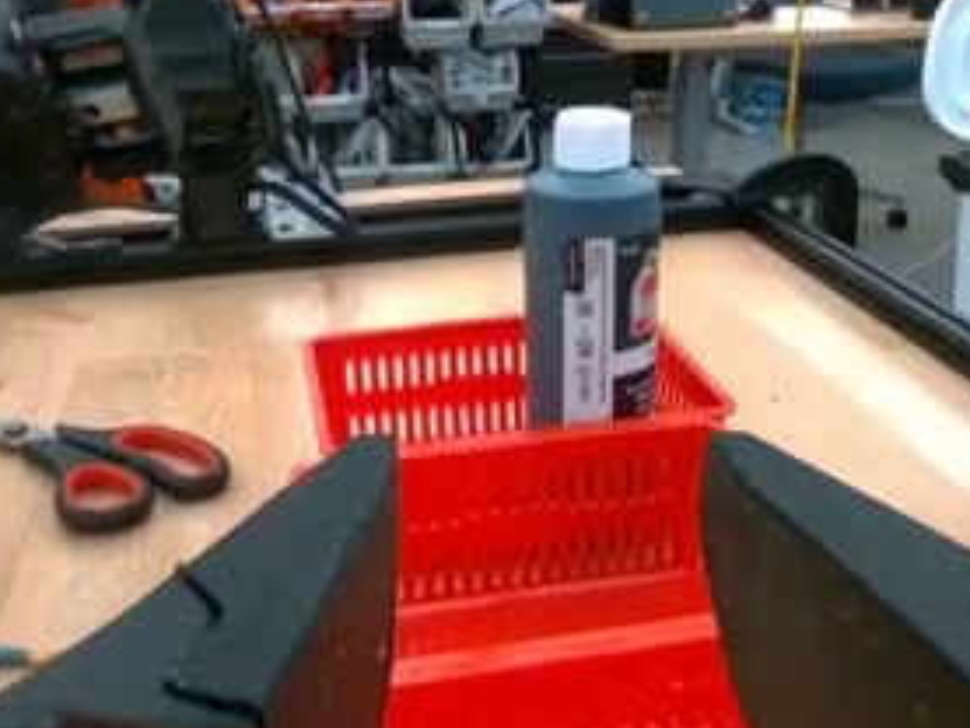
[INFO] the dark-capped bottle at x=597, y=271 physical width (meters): 0.05
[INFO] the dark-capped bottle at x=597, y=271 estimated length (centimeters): 11
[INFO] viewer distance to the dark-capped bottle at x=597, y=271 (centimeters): 38
